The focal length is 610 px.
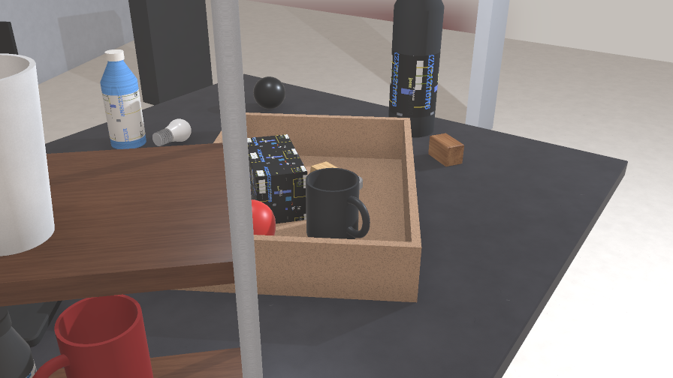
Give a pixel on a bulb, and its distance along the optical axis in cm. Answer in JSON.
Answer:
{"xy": [173, 133], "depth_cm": 108.3}

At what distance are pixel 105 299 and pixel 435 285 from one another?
14.95 inches

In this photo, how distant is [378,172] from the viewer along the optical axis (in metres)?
0.999

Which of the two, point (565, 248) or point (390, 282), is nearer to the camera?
point (390, 282)

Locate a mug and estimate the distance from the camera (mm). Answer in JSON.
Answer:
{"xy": [334, 205], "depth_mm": 775}

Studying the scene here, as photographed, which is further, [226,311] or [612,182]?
[612,182]

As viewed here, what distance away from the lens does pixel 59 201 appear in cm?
41.7

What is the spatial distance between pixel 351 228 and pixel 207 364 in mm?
279

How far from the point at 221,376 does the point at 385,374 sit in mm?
159

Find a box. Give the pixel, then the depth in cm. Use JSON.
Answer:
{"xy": [278, 177], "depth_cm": 82.0}

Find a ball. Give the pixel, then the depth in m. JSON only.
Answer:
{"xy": [269, 92], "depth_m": 1.230}

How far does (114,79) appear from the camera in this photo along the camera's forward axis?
103.0cm

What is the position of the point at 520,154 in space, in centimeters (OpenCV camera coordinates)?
(32.5, -6.0, 107.5)

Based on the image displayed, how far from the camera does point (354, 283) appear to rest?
0.697 meters

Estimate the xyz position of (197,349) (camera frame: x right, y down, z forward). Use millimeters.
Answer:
(-143, 166, 632)

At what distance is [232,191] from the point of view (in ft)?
1.075

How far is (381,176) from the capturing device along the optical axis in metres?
0.987

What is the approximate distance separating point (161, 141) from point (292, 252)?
0.486 m

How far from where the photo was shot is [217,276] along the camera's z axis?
0.357 metres

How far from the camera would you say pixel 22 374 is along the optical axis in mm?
461

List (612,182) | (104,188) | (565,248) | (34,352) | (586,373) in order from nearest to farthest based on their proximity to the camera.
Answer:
1. (104,188)
2. (34,352)
3. (565,248)
4. (612,182)
5. (586,373)
